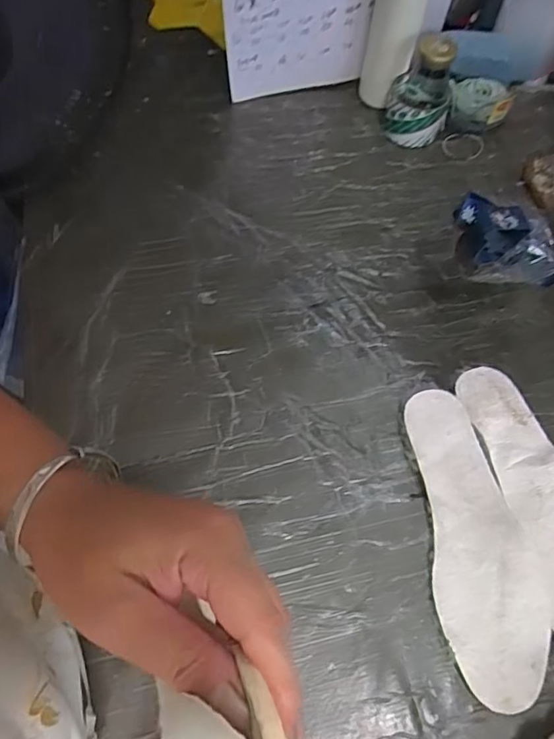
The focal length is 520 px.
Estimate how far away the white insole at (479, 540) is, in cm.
49.8
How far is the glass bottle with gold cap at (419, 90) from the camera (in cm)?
71.3
